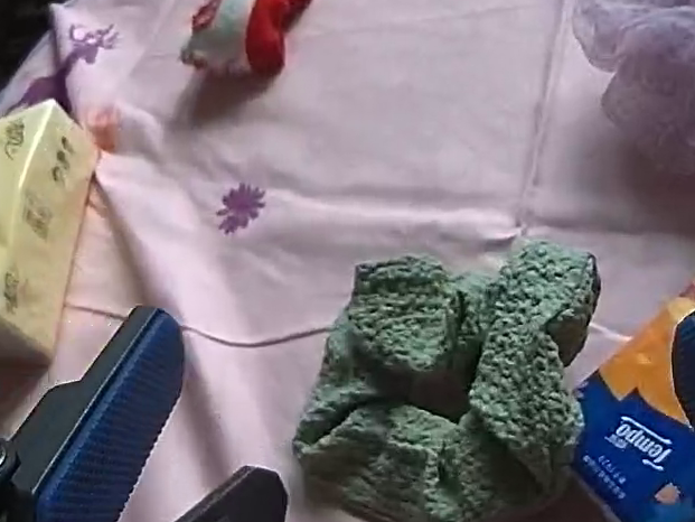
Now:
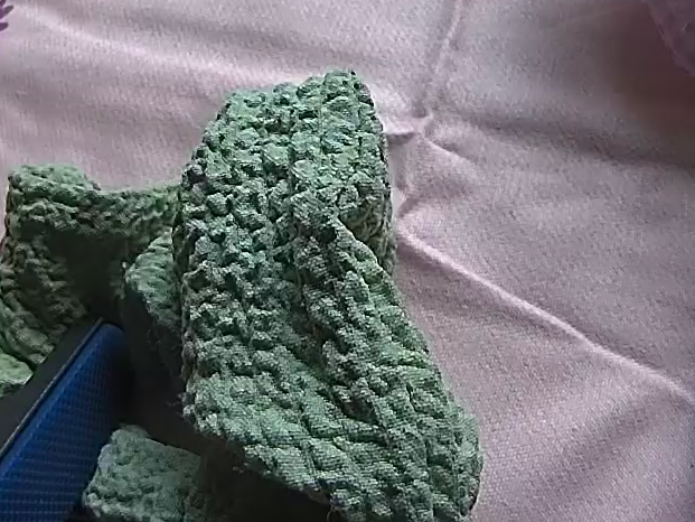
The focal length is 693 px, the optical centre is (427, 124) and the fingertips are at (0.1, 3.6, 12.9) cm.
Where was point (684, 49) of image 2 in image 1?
[661, 161]
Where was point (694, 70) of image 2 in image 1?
[671, 170]
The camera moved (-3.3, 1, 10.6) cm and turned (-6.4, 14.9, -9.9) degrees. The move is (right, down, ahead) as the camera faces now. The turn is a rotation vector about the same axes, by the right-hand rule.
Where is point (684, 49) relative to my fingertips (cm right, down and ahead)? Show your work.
Match in image 1: (661, 161)
Lens distortion: significant, but it mostly cancels in the depth
With the camera's turn undone = (661, 161) rotated by (6.4, -14.9, 9.9) degrees = (470, 106)
Parallax in x = 470 - 684 = -214 px
Pixels from centre = 470 - 427 = 43 px
Depth = (focal length · move right - pixels from centre · move ahead) / parallax = (693 · (-3.3) - 43 · 10.6) / (-214) = (-2286.9 - 455.8) / (-214) = -2742.7 / (-214) = 12.8 cm
Right of the camera ≈ 5.1 cm
Down from the camera ≈ -1.5 cm
Offset = (right, down, depth) - fingertips = (5.1, -1.5, 12.8) - (0.1, 3.6, 12.9) = (5.0, -5.1, -0.1) cm
If I closed now, would that point be between the fingertips? no
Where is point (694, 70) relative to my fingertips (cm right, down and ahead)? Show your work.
Match in image 1: (671, 170)
Lens distortion: significant, but it mostly cancels in the depth
With the camera's turn undone = (671, 170) rotated by (6.4, -14.9, 9.9) degrees = (477, 116)
Parallax in x = 477 - 694 = -217 px
Pixels from centre = 477 - 427 = 50 px
Depth = (focal length · move right - pixels from centre · move ahead) / parallax = (693 · (-3.3) - 50 · 10.6) / (-217) = (-2286.9 - 530) / (-217) = -2816.9 / (-217) = 13.0 cm
Right of the camera ≈ 5.3 cm
Down from the camera ≈ -1.1 cm
Offset = (right, down, depth) - fingertips = (5.3, -1.1, 13.0) - (0.1, 3.6, 12.9) = (5.2, -4.7, 0.1) cm
If I closed now, would that point be between the fingertips? no
